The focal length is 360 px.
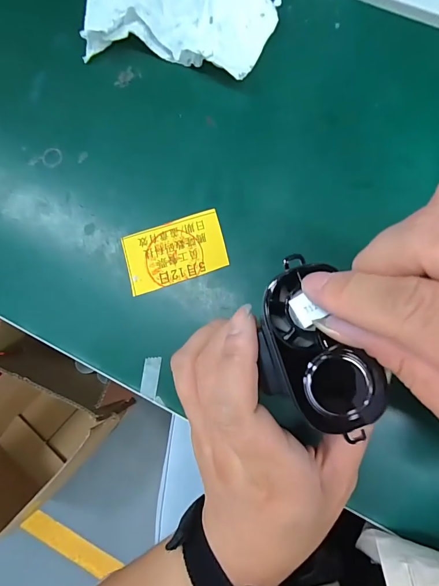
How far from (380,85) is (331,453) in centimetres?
23.2

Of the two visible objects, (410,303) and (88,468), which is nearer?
(410,303)

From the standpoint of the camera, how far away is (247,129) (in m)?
0.260

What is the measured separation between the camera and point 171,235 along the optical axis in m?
0.236

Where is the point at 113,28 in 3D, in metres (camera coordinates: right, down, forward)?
(-0.070, -0.174, 0.239)

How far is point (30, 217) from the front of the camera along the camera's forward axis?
316 mm

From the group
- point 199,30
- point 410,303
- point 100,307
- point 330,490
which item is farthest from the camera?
point 100,307

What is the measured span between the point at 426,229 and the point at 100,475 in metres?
1.095

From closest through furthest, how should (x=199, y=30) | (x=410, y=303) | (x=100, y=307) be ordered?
(x=410, y=303) < (x=199, y=30) < (x=100, y=307)

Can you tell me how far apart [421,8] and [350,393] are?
0.839ft

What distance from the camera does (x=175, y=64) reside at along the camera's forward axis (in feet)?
0.816

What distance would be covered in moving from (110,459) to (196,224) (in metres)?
0.959

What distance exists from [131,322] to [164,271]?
210mm

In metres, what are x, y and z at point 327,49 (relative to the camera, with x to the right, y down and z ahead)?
(0.072, -0.163, 0.244)

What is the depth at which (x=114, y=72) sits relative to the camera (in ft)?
0.829

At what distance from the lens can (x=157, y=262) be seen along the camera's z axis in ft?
0.771

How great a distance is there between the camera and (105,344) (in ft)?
1.322

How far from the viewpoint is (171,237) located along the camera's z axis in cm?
23.6

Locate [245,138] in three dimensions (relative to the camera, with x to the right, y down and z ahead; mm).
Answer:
(19, -111, 263)

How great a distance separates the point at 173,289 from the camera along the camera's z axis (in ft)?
1.498

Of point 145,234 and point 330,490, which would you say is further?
point 145,234

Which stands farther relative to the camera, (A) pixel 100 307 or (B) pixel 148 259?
(A) pixel 100 307

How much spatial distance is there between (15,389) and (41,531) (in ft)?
1.389
